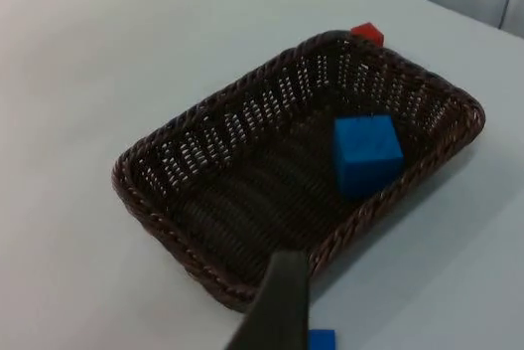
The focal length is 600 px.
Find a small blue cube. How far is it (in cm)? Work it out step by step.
Location: (369, 156)
Edge pixels: (334, 160), (402, 153)
Size in pixels = √((402 − 334)² + (160 − 153)²) = 68 px
True size ≈ 5.9 cm
Depth = focal length × true size ÷ size in pixels = 600 × 5.9 ÷ 68 = 52.1 cm
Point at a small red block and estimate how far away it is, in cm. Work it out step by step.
Location: (366, 27)
Edge pixels: (356, 26), (383, 38)
Size in pixels = √((383 − 356)² + (38 − 26)²) = 30 px
True size ≈ 3.4 cm
Depth = focal length × true size ÷ size in pixels = 600 × 3.4 ÷ 30 = 68.0 cm
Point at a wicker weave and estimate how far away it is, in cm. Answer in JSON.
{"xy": [230, 183], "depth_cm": 55.3}
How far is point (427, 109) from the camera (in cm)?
57.4
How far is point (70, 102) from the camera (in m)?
0.652
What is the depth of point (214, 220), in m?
0.522
